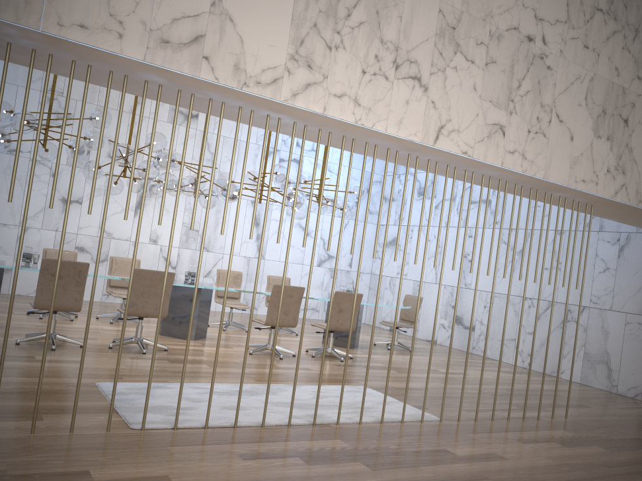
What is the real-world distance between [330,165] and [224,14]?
995 centimetres

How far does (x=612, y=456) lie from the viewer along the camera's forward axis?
17.4 ft

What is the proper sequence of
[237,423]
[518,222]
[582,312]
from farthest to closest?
[582,312] → [518,222] → [237,423]

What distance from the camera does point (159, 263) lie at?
470 inches

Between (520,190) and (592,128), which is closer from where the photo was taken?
(592,128)

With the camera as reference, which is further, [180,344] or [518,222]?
[180,344]

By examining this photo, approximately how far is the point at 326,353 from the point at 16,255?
604 cm

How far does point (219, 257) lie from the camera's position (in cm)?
1262

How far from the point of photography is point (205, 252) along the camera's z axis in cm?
1245

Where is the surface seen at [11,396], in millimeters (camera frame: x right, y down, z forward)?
(-2396, 1211, 4512)

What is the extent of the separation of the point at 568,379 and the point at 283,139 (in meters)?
7.63

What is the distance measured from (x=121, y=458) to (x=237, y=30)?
294 cm

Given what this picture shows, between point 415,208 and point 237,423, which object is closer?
point 237,423

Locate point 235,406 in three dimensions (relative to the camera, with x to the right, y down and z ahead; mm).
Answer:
(-741, 1438, 5081)

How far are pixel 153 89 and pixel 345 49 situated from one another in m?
1.52

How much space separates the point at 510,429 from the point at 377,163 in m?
9.71

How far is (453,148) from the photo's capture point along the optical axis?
17.2 feet

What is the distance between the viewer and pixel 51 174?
10.8 metres

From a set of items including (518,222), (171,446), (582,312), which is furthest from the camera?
(582,312)

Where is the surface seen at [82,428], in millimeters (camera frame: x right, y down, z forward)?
(-1644, 1299, 4031)

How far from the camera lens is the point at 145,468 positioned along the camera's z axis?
350cm

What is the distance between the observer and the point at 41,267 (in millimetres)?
6362

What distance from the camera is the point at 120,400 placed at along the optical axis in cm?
479
